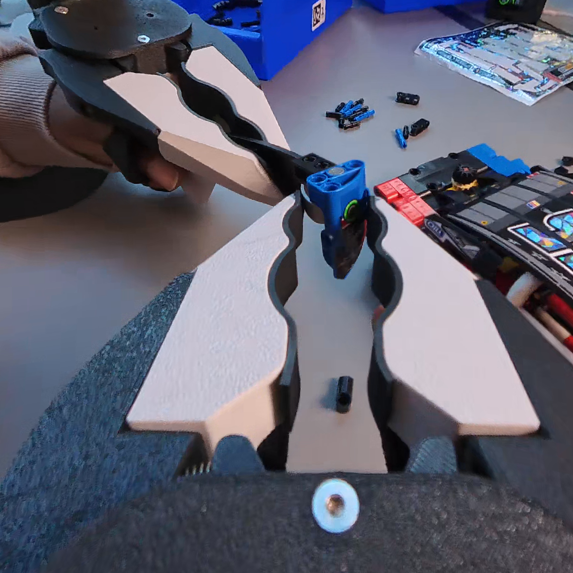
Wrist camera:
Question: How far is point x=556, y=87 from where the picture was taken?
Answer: 34.5cm

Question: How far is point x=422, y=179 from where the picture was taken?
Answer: 21.8cm

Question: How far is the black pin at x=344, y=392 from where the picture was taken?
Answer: 19.2cm

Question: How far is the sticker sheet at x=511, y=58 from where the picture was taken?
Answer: 38.3cm

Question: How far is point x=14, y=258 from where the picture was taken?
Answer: 27.8cm

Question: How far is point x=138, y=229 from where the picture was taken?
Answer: 28.4cm

